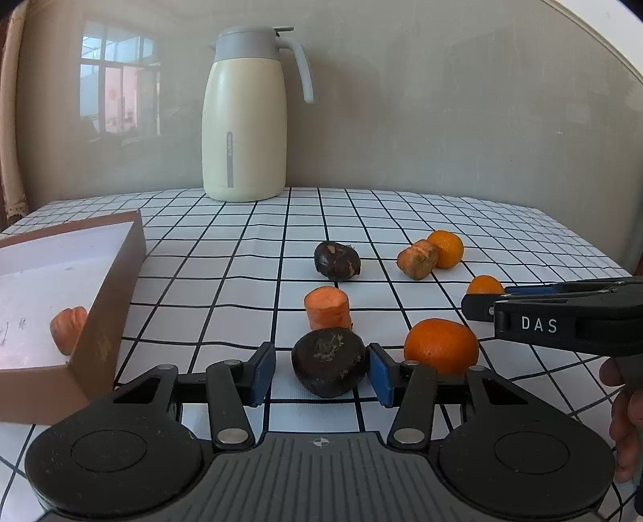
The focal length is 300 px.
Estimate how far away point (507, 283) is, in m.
0.26
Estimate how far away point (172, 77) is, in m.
0.40
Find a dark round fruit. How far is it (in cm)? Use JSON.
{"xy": [329, 357], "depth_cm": 14.4}
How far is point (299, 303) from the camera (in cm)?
22.1
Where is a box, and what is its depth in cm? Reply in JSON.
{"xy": [85, 263], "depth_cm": 24.1}
